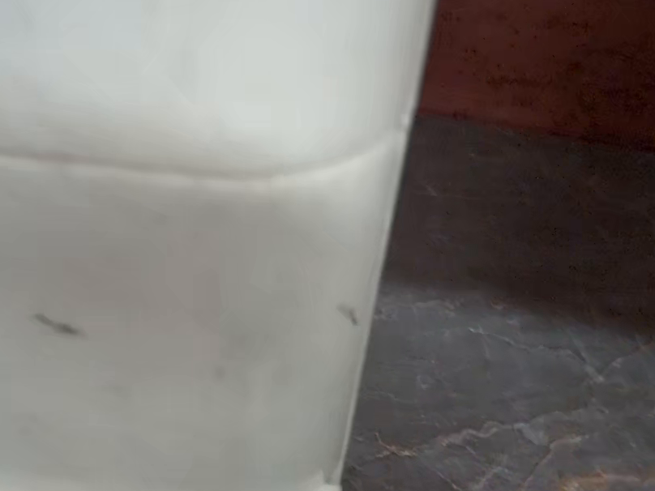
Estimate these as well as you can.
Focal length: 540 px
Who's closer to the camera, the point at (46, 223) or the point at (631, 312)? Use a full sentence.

Comparing the point at (46, 223) and the point at (631, 312), the smaller distance from the camera belongs to the point at (46, 223).

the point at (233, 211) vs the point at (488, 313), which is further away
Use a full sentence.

Ranking the point at (233, 211) and the point at (488, 313) by depth, the farther comes out as the point at (488, 313).

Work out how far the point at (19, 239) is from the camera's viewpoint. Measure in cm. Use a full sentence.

From the lens, the point at (19, 239) is about 6.6 cm away.

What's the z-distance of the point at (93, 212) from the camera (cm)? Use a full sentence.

From the look of it, the point at (93, 212) is 6.3 cm from the camera.

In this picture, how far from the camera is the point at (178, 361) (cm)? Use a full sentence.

The point at (178, 361) is at a depth of 7.7 cm.

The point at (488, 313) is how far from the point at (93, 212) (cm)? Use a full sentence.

The distance separating the point at (93, 212) and the point at (488, 313) is roughly 23.0 cm.

